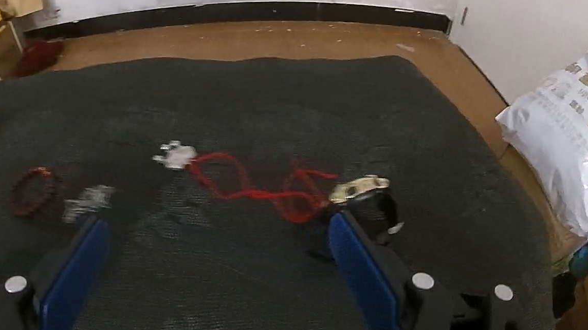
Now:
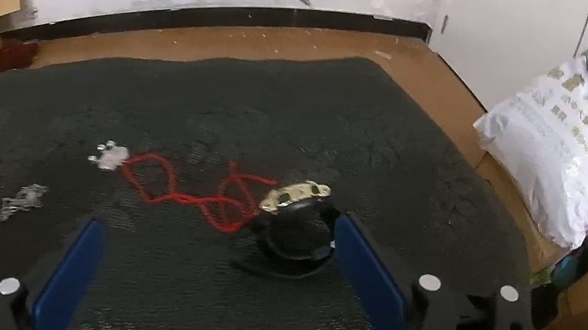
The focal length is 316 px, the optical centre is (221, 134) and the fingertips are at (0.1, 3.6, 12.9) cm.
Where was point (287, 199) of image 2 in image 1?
[353, 191]
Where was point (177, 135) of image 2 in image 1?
[237, 133]
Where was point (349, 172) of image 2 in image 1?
[396, 165]
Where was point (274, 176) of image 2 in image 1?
[334, 170]
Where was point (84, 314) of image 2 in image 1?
[166, 308]
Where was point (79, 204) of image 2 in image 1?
[150, 203]
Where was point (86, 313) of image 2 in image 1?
[168, 307]
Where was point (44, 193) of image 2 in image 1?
[112, 193]
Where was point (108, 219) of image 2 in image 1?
[181, 216]
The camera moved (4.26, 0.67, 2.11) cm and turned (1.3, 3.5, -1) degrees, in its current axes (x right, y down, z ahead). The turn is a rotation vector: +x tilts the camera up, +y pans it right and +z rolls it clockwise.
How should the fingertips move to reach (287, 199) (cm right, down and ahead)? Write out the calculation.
Match in image 1: (353, 191)
Lens distortion: too large to triangulate
Depth ≈ 21.0 cm
Right of the camera ≈ 4.5 cm
Down from the camera ≈ 4.5 cm
From the fingertips = (right, down, depth) − fingertips = (4.5, 4.5, 21.0) − (0.1, 3.6, 12.9) = (4.4, 0.9, 8.1) cm
Would closing now pinch that exact spot? no
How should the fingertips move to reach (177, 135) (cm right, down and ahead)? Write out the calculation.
Match in image 1: (237, 133)
Lens distortion: small
Without the rotation = (237, 133) rotated by (-1.3, -3.5, 1) degrees = (218, 140)
Shift in x = 218 − 177 = 41 px
Pixels from centre = 218 − 221 = -3 px
Depth = (focal length × move right − pixels from centre × move ahead) ÷ shift = (316 × 4.26 − (-3) × 2.11) ÷ 41 = (1346.16 − (-6.33)) ÷ 41 = 1352.49 ÷ 41 = 33.0 cm
Right of the camera = (x − centre x) × depth ÷ focal length = (177 − 221) × 33.0 ÷ 316 = -4.6 cm
Down from the camera = (y − centre y) × depth ÷ focal length = (135 − 134) × 33.0 ÷ 316 = 0.1 cm
From the fingertips = (right, down, depth) − fingertips = (-4.6, 0.1, 33.0) − (0.1, 3.6, 12.9) = (-4.7, -3.5, 20.1) cm
Would closing now pinch that exact spot? no
